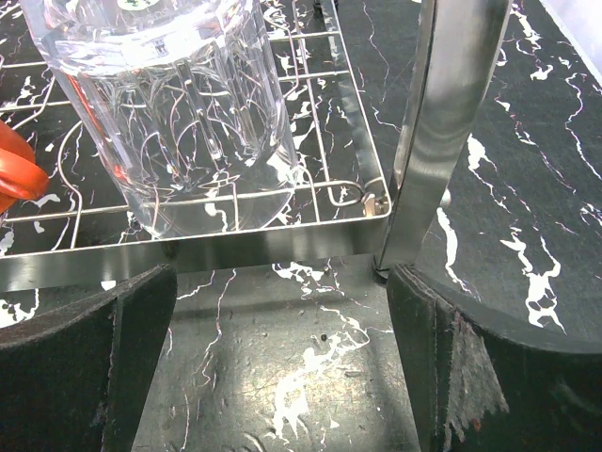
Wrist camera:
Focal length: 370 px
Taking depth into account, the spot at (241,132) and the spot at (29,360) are 0.096 m apart.
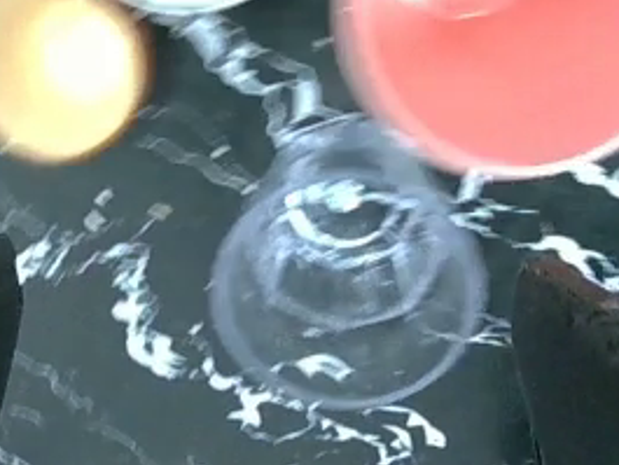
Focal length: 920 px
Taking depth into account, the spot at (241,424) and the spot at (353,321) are 0.075 m apart.
